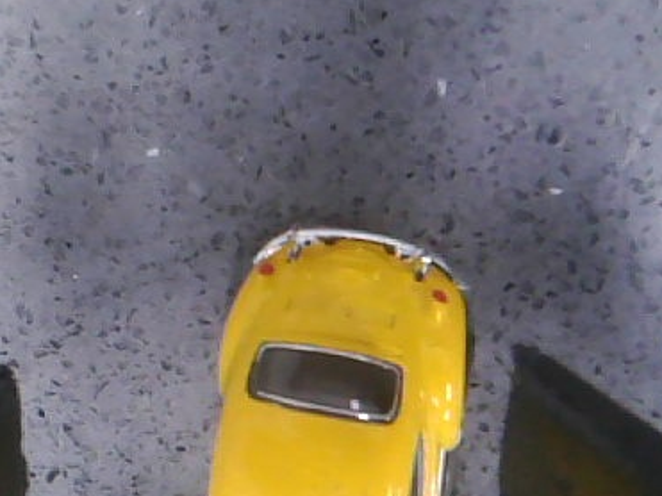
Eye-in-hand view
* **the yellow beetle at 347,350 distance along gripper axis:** 2.4 centimetres
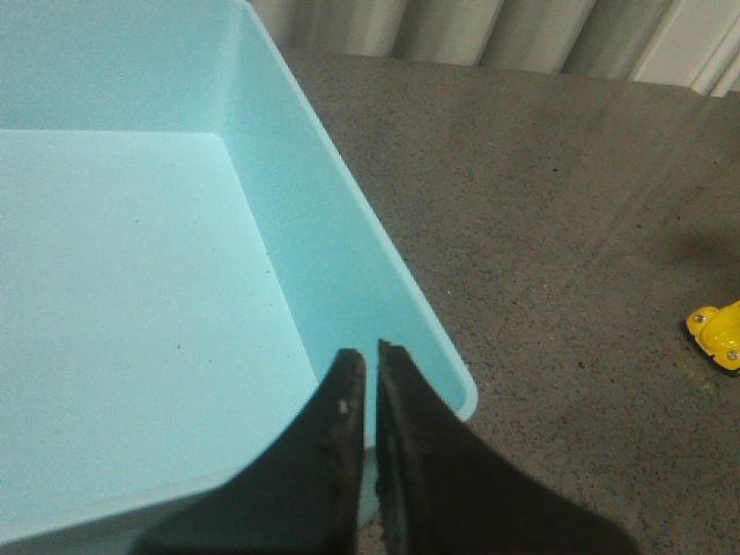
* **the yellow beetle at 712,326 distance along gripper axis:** 25.0 centimetres
